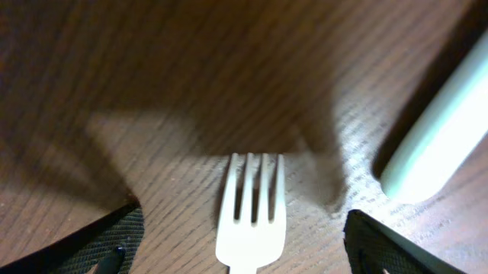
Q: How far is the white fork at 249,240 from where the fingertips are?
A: approx 0.6 centimeters
